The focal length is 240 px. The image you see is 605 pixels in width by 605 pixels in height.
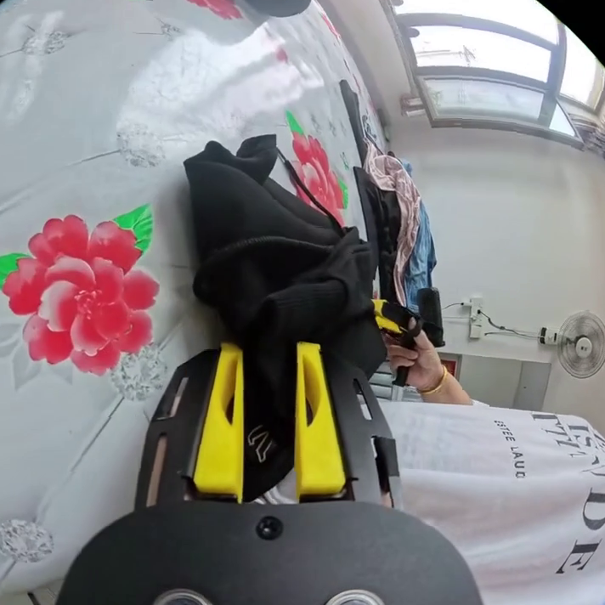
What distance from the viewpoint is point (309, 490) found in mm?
53

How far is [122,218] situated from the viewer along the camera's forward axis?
11.8cm

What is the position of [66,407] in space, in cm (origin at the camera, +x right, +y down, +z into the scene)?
(-12.2, 4.9, 7.6)

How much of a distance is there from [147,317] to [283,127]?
1.056 feet

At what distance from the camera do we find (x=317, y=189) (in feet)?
1.274

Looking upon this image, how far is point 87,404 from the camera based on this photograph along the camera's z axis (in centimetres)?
8.7

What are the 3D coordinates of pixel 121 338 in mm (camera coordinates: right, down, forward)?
(-106, 18, 114)

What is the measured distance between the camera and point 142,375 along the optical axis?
0.122 meters

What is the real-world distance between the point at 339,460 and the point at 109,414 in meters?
0.128

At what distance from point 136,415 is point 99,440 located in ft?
0.095

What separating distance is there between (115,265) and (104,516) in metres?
0.158

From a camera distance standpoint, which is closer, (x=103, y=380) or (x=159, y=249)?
(x=103, y=380)

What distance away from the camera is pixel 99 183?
103mm

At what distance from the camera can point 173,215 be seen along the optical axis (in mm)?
153

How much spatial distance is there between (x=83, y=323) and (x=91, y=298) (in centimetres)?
1.5

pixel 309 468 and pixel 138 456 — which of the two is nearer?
pixel 309 468

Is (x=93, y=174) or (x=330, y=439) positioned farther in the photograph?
(x=93, y=174)

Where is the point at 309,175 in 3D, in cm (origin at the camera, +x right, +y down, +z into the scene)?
(1.6, -20.7, 36.5)

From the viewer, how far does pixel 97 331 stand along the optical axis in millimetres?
101

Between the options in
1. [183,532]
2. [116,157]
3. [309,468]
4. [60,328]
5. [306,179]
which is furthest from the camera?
[306,179]

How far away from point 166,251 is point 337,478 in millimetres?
164

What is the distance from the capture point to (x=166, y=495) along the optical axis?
1.70 inches

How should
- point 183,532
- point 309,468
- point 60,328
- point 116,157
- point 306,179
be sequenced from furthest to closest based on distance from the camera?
point 306,179
point 116,157
point 60,328
point 309,468
point 183,532
